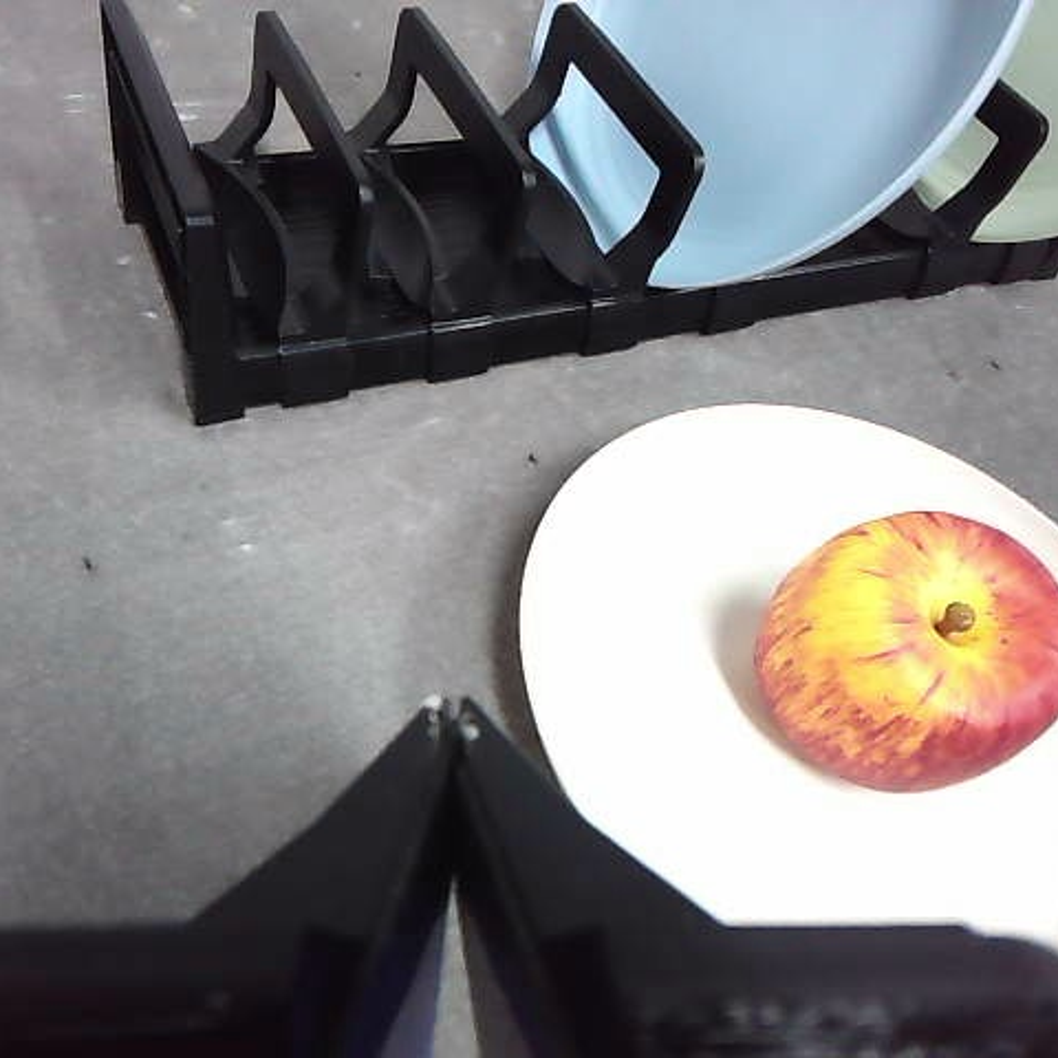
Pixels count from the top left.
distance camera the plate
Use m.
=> 0.302
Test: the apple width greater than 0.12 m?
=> No
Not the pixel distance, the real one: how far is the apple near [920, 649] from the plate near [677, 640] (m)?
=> 0.075
